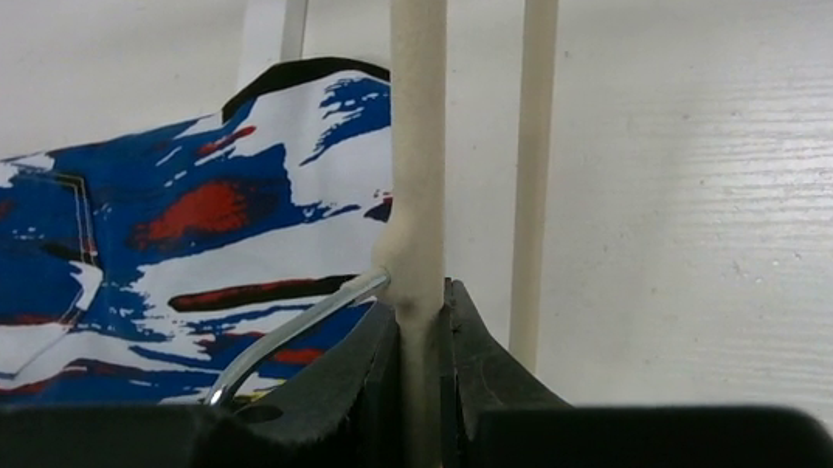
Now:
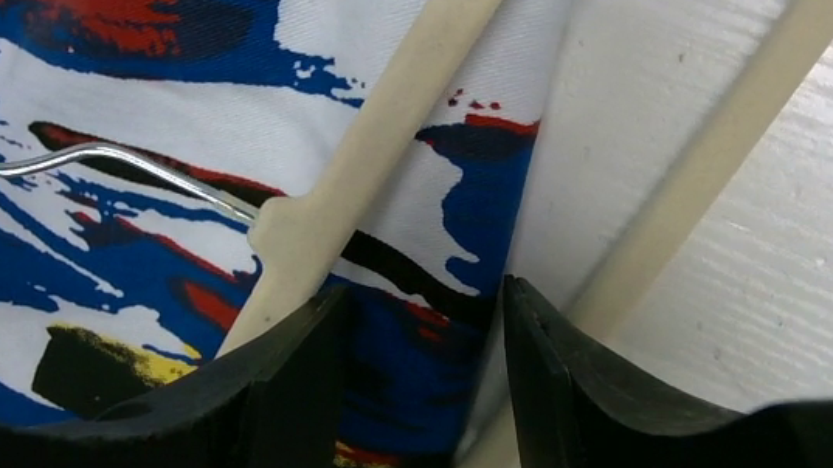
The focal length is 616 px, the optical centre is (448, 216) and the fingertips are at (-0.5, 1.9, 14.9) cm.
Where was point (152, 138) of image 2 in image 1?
[240, 277]
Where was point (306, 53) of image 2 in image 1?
[307, 204]
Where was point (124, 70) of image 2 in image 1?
[222, 242]
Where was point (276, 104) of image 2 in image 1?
[298, 233]
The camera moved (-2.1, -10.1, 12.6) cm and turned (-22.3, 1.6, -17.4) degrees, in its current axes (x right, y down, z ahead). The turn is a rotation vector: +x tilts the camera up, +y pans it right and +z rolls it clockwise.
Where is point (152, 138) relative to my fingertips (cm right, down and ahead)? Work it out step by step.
Match in image 1: (240, 277)
Lens distortion: small
With the camera's turn undone = (240, 277) rotated by (22.3, -1.6, 17.4) degrees = (236, -39)
Shift in y = -39 - 138 = -177 px
Pixels from centre = -39 - 216 = -255 px
Depth = (focal length * move down - pixels from centre * move ahead) / shift = (616 * (-10.1) - (-255) * 12.6) / (-177) = (-6221.6 - (-3213)) / (-177) = -3008.6 / (-177) = 17.0 cm
Right of the camera = (x - centre x) * depth / focal length = (152 - 448) * 17.0 / 616 = -8.2 cm
Down from the camera = (y - centre y) * depth / focal length = (138 - 216) * 17.0 / 616 = -2.2 cm
From the fingertips = (right, down, depth) - fingertips = (-8.2, -2.2, 17.0) - (-0.5, 1.9, 14.9) = (-7.7, -4.1, 2.1) cm
Between the fingers? no
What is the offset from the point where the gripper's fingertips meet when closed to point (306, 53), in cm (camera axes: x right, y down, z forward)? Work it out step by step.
Match in image 1: (307, 204)
Lens distortion: small
With the camera's turn undone = (307, 204) rotated by (22.3, -1.6, 17.4) degrees = (324, -99)
Shift in y = -99 - 53 = -152 px
Pixels from centre = -99 - 216 = -315 px
Depth = (focal length * move down - pixels from centre * move ahead) / shift = (616 * (-10.1) - (-315) * 12.6) / (-152) = (-6221.6 - (-3969)) / (-152) = -2252.6 / (-152) = 14.8 cm
Right of the camera = (x - centre x) * depth / focal length = (306 - 448) * 14.8 / 616 = -3.4 cm
Down from the camera = (y - centre y) * depth / focal length = (53 - 216) * 14.8 / 616 = -3.9 cm
From the fingertips = (right, down, depth) - fingertips = (-3.4, -3.9, 14.8) - (-0.5, 1.9, 14.9) = (-2.9, -5.8, -0.1) cm
Between the fingers? no
